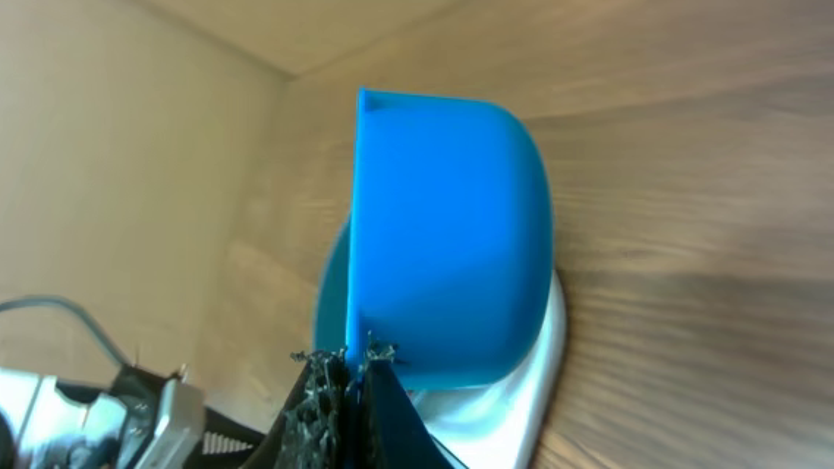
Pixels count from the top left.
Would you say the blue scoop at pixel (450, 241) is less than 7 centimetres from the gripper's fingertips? Yes.
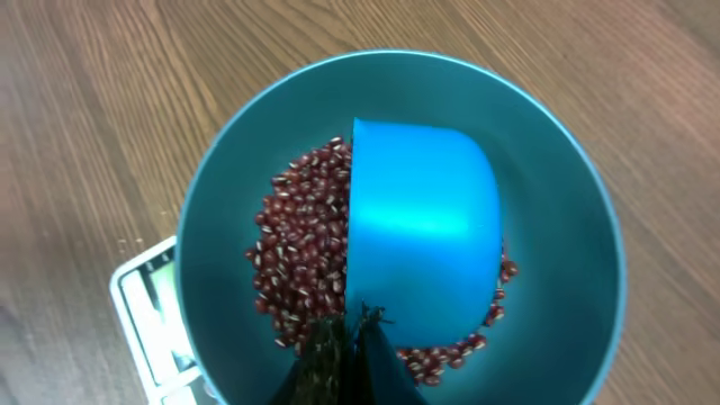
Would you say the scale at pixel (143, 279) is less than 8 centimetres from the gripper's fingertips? No.
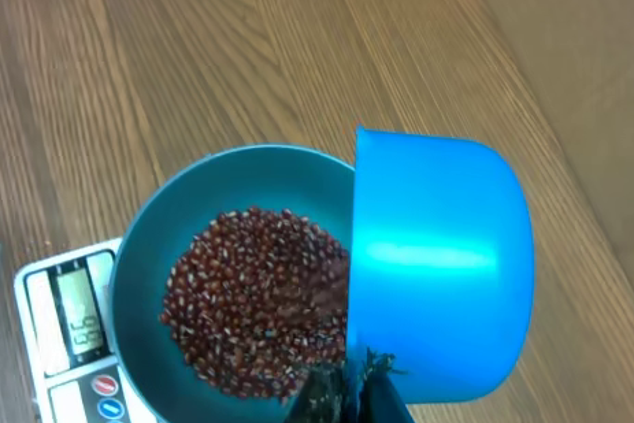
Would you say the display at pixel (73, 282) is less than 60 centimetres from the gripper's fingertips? Yes.
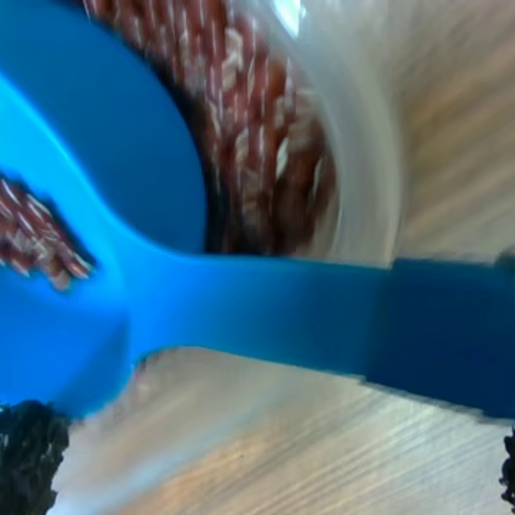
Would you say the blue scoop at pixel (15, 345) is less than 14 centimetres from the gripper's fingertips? Yes.
